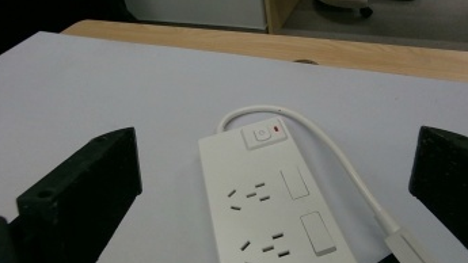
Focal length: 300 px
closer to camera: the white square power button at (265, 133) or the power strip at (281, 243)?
The power strip is the nearer one.
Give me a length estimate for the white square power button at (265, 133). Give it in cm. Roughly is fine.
That's around 4 cm.
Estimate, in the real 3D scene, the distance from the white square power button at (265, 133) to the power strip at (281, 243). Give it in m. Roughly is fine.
approx 0.10 m
